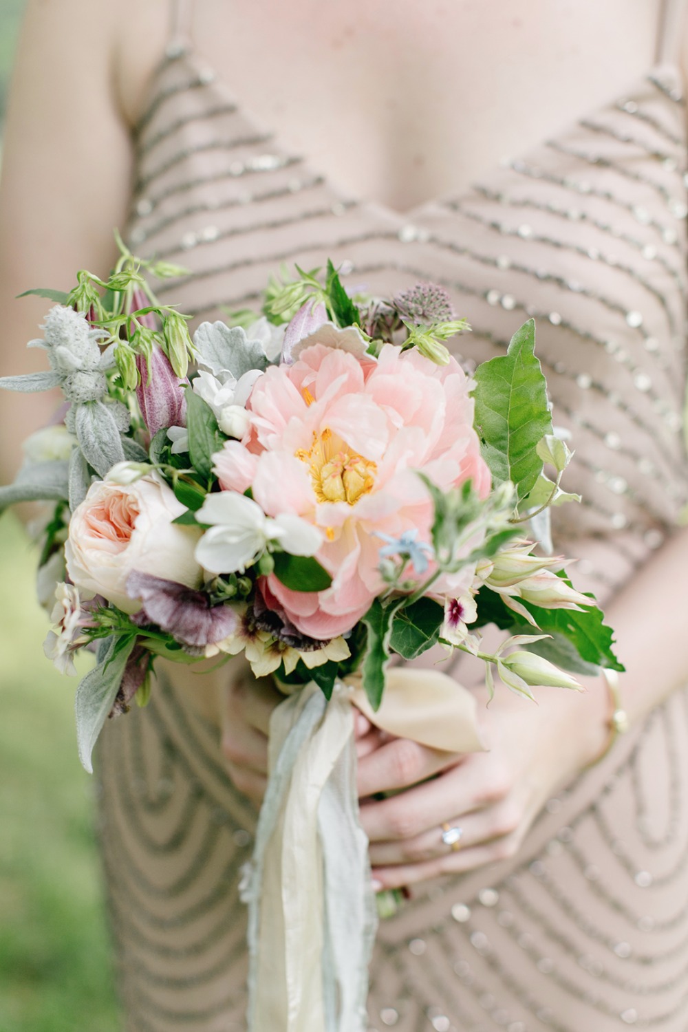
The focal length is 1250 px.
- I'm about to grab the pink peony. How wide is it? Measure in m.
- 0.124 m
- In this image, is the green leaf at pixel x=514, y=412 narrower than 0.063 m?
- yes
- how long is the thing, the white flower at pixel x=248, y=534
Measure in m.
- 0.046 m
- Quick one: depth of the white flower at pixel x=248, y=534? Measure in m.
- 0.500 m
